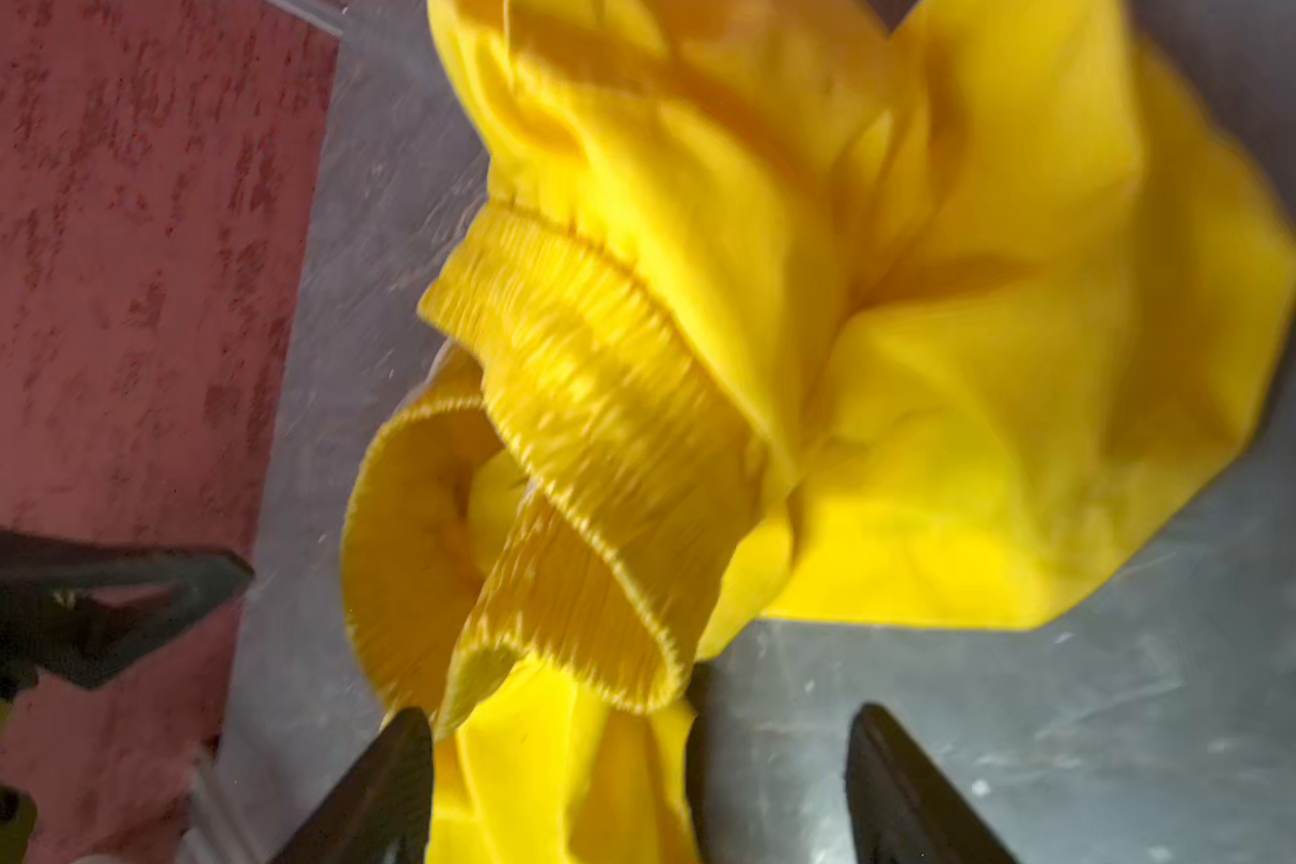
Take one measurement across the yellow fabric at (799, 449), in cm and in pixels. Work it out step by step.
True size ≈ 24.0 cm
Endpoints: (368, 454), (1244, 444)
Size in the image = √((1244 − 368)² + (454 − 444)²) = 876 px
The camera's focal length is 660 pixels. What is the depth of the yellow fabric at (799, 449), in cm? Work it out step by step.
Depth = focal length × true size / size in the image = 660 × 24.0 / 876 = 18.1 cm
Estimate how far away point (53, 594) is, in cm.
17.2
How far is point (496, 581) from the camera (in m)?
0.170
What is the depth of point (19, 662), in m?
0.192
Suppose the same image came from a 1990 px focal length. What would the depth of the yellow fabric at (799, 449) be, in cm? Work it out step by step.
Depth = focal length × true size / size in the image = 1990 × 24.0 / 876 = 54.5 cm
